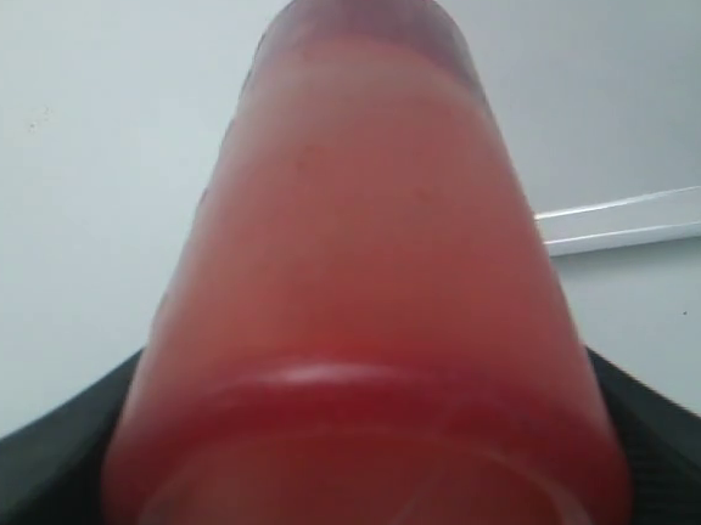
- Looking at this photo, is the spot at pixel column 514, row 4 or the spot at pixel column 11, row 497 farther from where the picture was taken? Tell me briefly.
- I'd go with the spot at pixel column 514, row 4.
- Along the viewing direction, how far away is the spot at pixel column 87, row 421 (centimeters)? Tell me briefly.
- That's 8.2 centimeters.
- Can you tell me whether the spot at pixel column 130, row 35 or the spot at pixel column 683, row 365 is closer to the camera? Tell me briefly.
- Closer: the spot at pixel column 683, row 365
